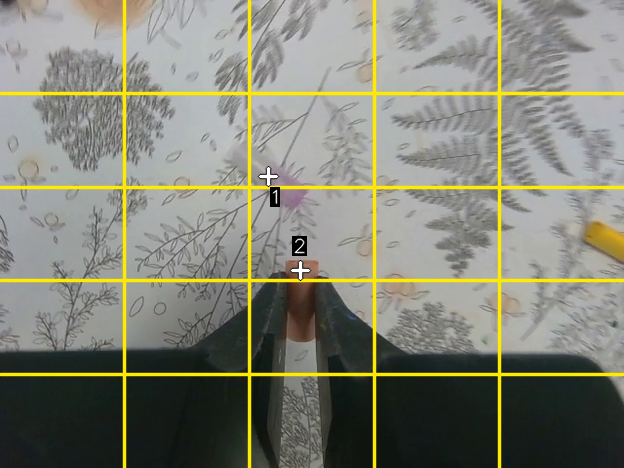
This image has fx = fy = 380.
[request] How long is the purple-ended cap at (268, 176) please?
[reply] About 42 millimeters.
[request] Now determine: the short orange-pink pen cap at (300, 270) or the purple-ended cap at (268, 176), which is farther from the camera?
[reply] The purple-ended cap is further away.
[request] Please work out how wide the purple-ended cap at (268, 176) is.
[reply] I'd estimate 14 millimeters.
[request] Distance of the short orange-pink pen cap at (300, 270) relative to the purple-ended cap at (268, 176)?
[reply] 66 millimeters or so.
